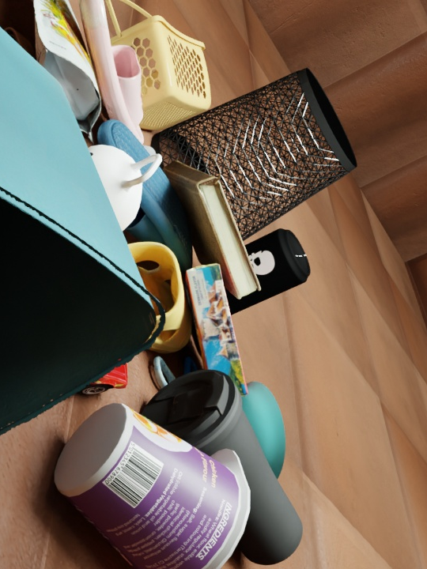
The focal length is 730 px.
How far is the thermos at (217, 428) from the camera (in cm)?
74.1
